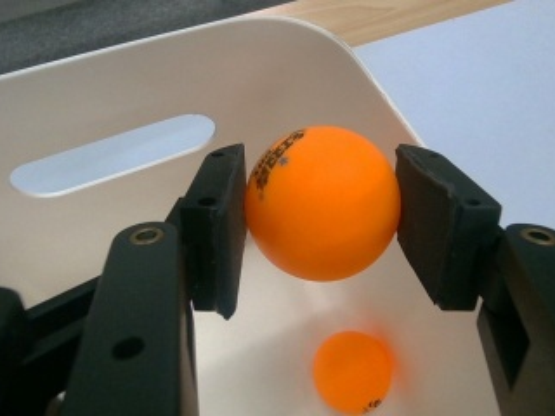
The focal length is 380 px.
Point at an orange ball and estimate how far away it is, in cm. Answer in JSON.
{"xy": [323, 203], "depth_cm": 9.8}
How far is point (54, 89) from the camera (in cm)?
12.3
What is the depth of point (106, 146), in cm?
27.1
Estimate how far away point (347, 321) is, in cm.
22.1
